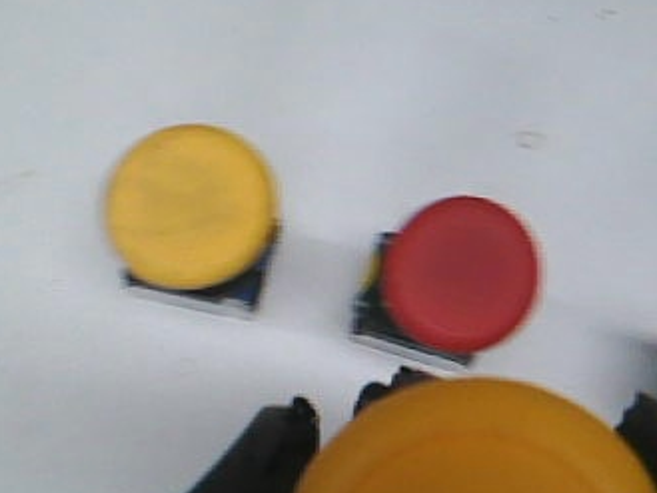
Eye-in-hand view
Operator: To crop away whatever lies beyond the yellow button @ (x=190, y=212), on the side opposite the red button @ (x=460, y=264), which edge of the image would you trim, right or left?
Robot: left
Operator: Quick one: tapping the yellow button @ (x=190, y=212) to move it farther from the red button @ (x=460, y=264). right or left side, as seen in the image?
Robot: right
